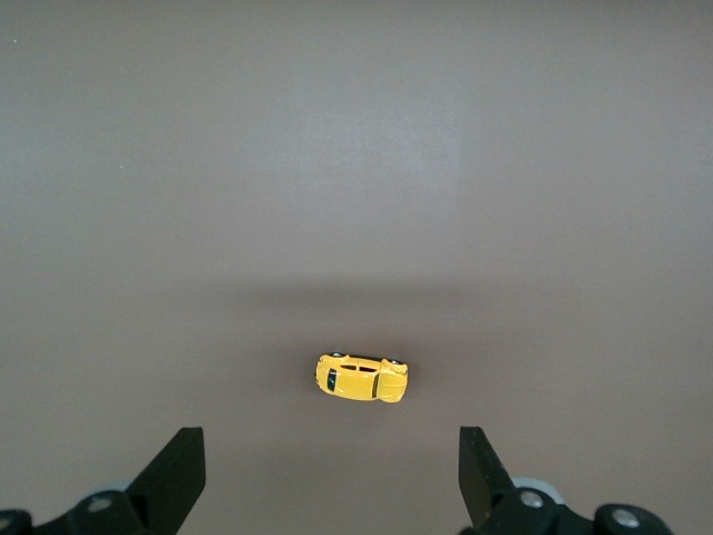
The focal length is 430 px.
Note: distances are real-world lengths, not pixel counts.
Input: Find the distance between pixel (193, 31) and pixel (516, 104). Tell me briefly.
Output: The distance separating pixel (193, 31) and pixel (516, 104) is roughly 36.2 centimetres.
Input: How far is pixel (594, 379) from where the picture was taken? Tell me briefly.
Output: The depth of pixel (594, 379) is 51.3 centimetres.
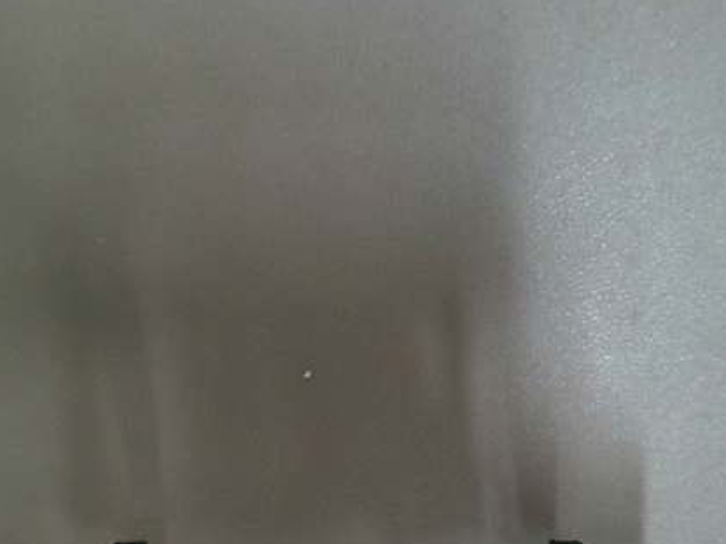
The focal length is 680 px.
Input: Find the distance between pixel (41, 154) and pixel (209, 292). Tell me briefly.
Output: The distance separating pixel (41, 154) and pixel (209, 292) is roughly 5.1 centimetres.
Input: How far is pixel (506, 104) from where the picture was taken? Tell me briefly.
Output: The depth of pixel (506, 104) is 14.8 centimetres.
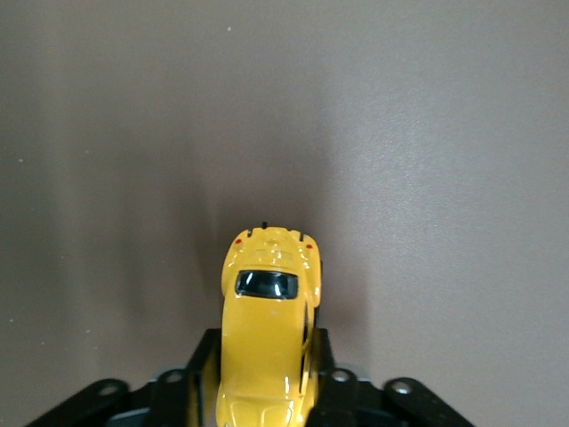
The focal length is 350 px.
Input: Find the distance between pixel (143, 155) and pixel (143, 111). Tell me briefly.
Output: The distance separating pixel (143, 155) and pixel (143, 111) is roughly 2.1 centimetres.
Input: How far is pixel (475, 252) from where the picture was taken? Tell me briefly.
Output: The depth of pixel (475, 252) is 16.6 centimetres.
